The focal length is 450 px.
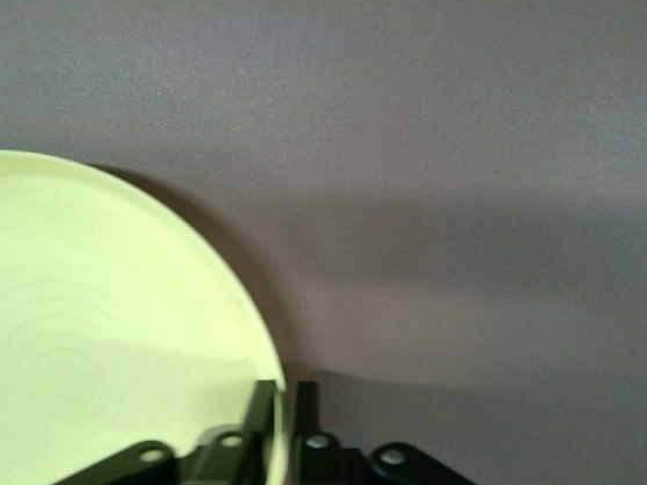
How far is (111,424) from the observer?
0.173 m

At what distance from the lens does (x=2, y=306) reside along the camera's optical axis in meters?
0.169

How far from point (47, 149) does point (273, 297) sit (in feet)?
0.314

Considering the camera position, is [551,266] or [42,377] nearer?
[551,266]

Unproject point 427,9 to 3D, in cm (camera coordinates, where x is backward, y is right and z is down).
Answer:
(-14.1, 3.2, -7.3)

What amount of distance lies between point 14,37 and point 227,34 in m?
0.075

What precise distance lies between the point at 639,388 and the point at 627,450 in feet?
0.077

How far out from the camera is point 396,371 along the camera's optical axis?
0.161 metres

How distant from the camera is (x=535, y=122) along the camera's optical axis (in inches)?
5.68

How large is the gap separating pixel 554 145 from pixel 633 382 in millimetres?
87

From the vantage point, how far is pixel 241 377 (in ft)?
0.536

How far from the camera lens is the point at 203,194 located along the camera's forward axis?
156 millimetres

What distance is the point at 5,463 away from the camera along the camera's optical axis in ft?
0.587

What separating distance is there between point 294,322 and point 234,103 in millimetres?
78

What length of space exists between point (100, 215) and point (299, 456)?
106 mm

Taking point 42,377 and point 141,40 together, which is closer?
point 141,40

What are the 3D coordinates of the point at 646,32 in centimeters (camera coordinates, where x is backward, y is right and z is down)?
(-13.8, 9.8, -6.4)

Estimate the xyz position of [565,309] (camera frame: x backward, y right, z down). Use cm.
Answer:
(-15.3, 8.2, 2.3)

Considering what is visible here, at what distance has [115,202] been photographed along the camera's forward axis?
15.6 cm

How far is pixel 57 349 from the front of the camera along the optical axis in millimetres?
170
